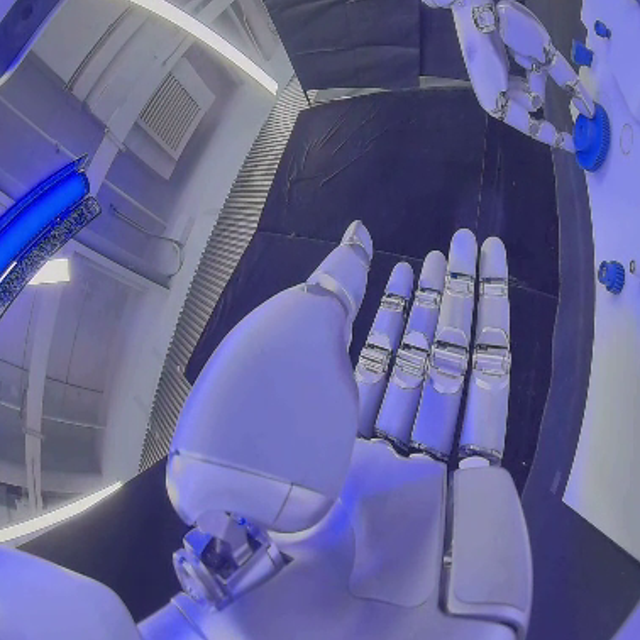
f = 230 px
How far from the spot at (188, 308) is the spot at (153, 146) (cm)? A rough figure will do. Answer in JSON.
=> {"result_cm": 132}
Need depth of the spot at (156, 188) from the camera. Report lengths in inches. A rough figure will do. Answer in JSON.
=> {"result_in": 67}
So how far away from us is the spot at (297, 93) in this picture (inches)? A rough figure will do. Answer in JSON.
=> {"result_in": 60}
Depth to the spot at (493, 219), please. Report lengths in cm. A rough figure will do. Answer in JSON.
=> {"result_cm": 62}
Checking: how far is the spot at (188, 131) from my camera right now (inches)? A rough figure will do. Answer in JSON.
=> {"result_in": 67}
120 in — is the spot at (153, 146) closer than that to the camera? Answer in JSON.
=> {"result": true}
